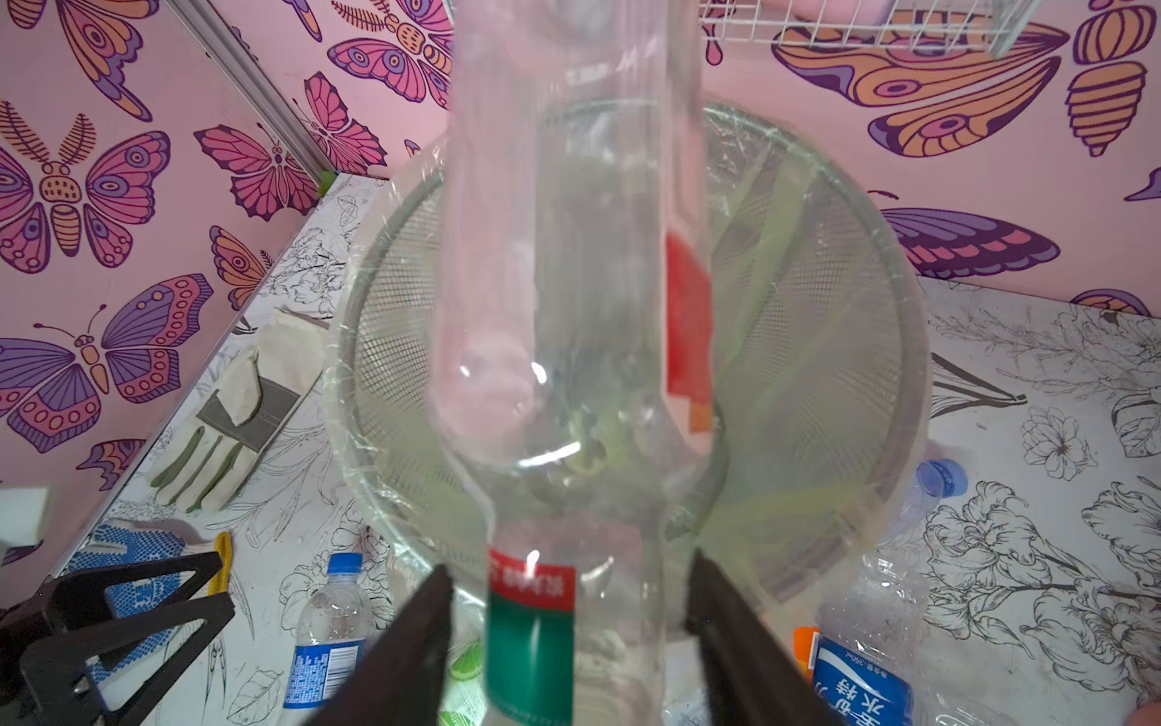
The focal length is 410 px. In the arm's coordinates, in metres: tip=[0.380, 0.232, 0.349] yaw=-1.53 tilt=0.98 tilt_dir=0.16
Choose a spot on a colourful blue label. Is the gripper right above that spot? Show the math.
Colourful blue label: at (324, 679)
Going straight down, the gripper lands at: (632, 595)
Error right in the picture: about -0.034 m
Error up in the picture: about -0.012 m
Picture right, in the arm's axes = (cos(yaw), sin(yaw)) = (cos(-1.53), sin(-1.53)) = (0.041, -0.999)
Picture up, in the arm's axes = (-sin(yaw), cos(yaw)) = (0.999, 0.041)
Move = error right * picture right + error up * picture up = -0.034 * (0.041, -0.999) + (-0.012) * (0.999, 0.041) = (-0.013, 0.033) m
New position = tip + move = (0.380, 0.232) + (-0.013, 0.033) = (0.367, 0.265) m
Length of the move = sqrt((-0.013)^2 + 0.033^2) = 0.035 m
Lined up (within 0.02 m)? 0.035 >= 0.02, so no
